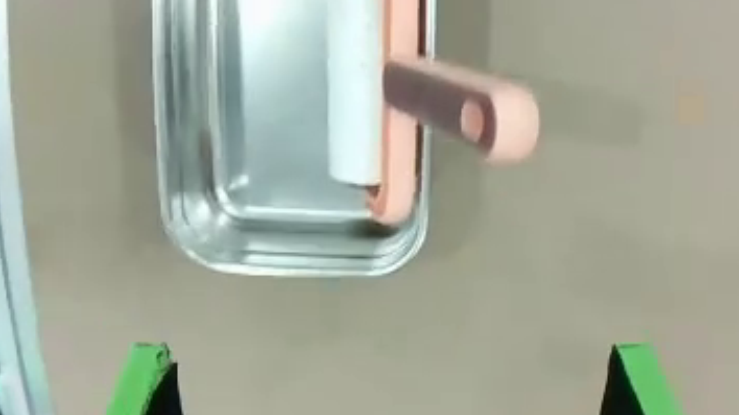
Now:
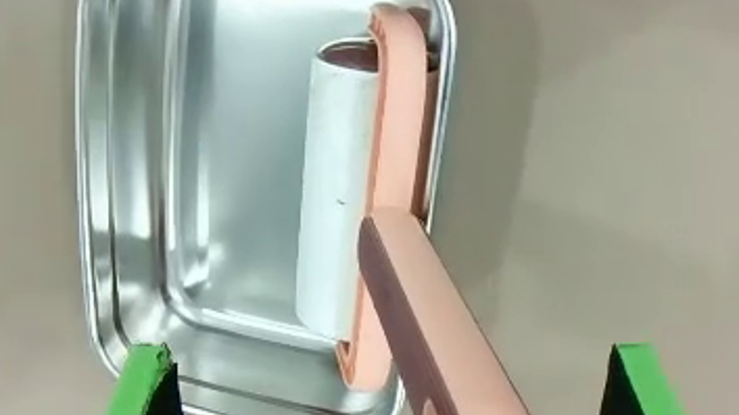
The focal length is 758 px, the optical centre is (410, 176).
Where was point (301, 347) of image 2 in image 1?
[332, 222]
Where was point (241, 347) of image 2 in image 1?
[283, 229]
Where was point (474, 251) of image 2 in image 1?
hidden
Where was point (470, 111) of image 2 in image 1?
[445, 7]
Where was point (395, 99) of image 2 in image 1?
out of view
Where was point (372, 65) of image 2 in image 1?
out of view
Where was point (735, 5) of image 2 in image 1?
out of view
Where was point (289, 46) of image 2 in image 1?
out of view
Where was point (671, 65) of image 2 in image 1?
out of view
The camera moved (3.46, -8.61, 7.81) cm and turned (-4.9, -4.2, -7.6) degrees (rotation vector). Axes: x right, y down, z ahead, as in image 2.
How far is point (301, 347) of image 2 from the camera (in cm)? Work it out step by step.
In image 1: (332, 222)
Lens distortion: small
Corrected for the turn = (332, 222) rotated by (4.9, 4.2, 7.6) degrees = (387, 150)
Disparity in y = 150 - 347 = -197 px
Pixels from centre = 150 - 176 = -26 px
Depth = (focal length · move down - pixels from centre · move ahead) / disparity = (758 · (-8.61) - (-26) · 7.81) / (-197) = (-6526.38 - (-203.06)) / (-197) = -6323.32 / (-197) = 32.1 cm
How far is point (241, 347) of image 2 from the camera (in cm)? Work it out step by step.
In image 1: (283, 229)
Lens distortion: small
Corrected for the turn = (283, 229) rotated by (4.9, 4.2, 7.6) degrees = (338, 151)
Disparity in y = 151 - 347 = -196 px
Pixels from centre = 151 - 176 = -25 px
Depth = (focal length · move down - pixels from centre · move ahead) / disparity = (758 · (-8.61) - (-25) · 7.81) / (-196) = (-6526.38 - (-195.25)) / (-196) = -6331.13 / (-196) = 32.3 cm
